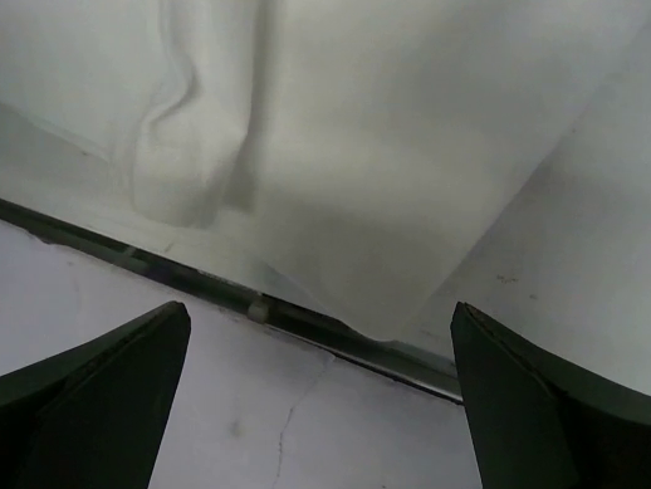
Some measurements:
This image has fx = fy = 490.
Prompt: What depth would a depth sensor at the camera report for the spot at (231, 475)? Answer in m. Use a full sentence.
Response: The spot at (231, 475) lies at roughly 0.276 m from the camera.

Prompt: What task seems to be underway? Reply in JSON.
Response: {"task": "handling a piece of white fabric", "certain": false}

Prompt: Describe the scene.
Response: A piece of thin white fabric lies loosely on a pale surface, with a fold near the upper left and a corner pointing downward. A dark, shiny strip runs diagonally below it, next to a whitish area with a thin crack. Two dark gripper fingers reach in from the lower left and lower right.

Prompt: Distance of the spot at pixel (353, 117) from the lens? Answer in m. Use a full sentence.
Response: In this image, the depth of the spot at pixel (353, 117) is roughly 0.148 m.

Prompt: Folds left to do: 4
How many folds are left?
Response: 4 folds

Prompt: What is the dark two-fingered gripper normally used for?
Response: It is used for grasping and holding objects.

